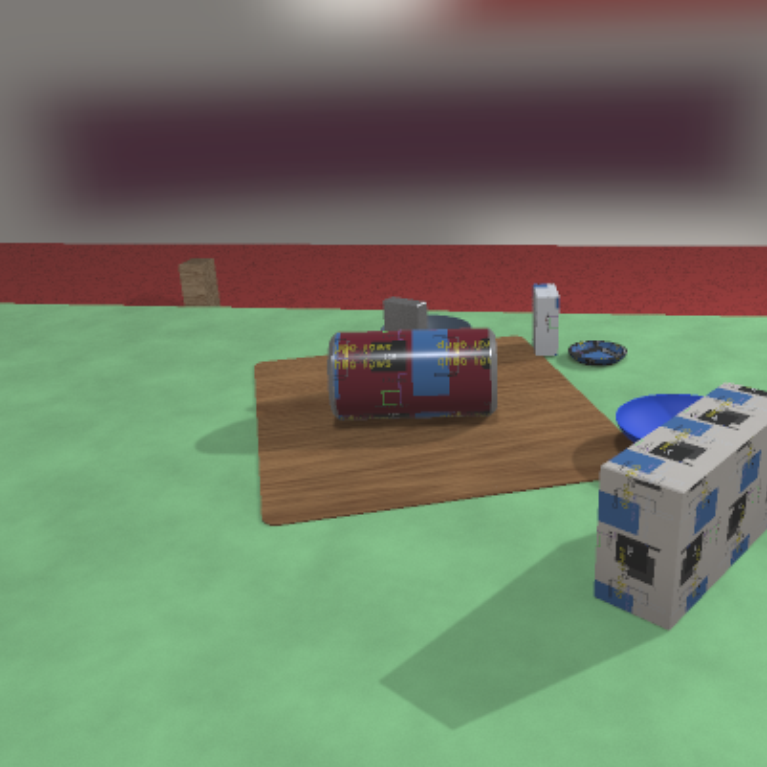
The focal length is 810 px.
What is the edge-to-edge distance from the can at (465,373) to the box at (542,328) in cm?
10.1 centimeters
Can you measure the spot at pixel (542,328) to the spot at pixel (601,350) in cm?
6.2 centimeters
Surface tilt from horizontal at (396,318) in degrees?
90°
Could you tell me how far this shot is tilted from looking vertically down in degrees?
69°
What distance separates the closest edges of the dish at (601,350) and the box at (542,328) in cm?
0.9 centimeters
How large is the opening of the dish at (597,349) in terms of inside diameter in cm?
4.6 centimeters
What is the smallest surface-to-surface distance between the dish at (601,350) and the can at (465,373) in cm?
10.7 centimeters
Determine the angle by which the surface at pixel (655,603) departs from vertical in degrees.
0°
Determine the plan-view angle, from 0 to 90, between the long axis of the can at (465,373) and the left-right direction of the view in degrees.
3°
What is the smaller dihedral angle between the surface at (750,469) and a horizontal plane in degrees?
90°
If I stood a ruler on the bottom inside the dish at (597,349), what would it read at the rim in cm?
0.6 centimeters
